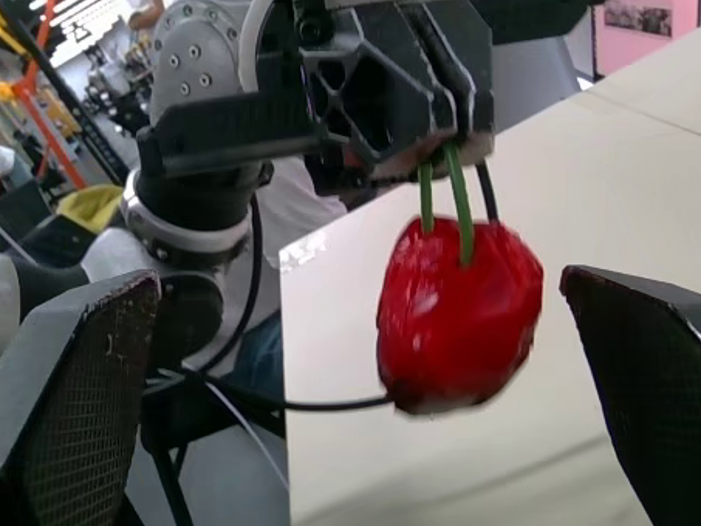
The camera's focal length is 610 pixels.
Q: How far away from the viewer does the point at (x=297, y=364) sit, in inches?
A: about 20.5 inches
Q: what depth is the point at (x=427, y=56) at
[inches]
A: about 3.6 inches
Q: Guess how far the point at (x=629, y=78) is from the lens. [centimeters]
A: about 67.5 centimeters
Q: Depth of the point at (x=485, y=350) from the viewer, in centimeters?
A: about 9.2 centimeters
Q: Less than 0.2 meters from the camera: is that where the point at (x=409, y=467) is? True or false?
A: false
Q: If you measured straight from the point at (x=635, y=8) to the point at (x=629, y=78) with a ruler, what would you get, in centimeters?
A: about 37.6 centimeters
